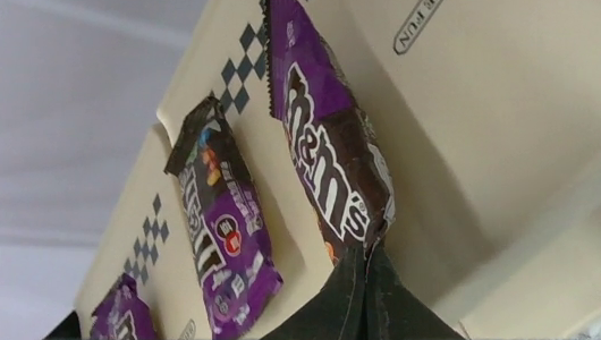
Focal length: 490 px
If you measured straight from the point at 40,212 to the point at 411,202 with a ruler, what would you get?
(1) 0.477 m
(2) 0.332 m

(1)

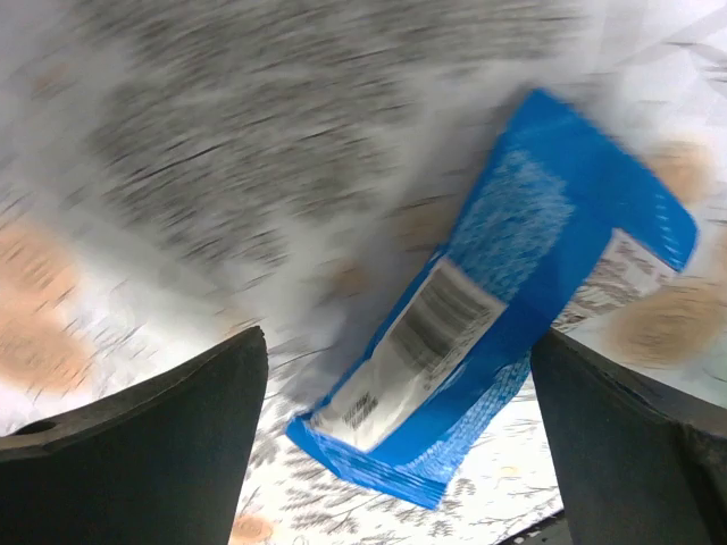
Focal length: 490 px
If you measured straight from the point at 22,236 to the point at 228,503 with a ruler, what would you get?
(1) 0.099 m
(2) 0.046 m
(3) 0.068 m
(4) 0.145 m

(1)

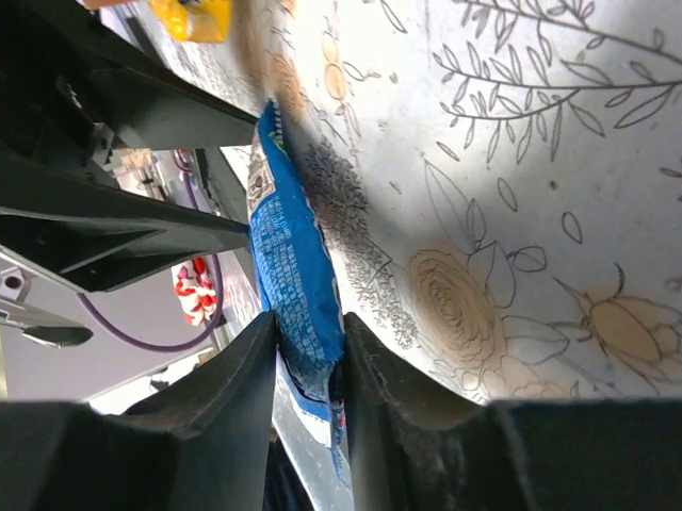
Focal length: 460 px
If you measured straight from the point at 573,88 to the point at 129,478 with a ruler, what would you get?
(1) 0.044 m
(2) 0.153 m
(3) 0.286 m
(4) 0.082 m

(4)

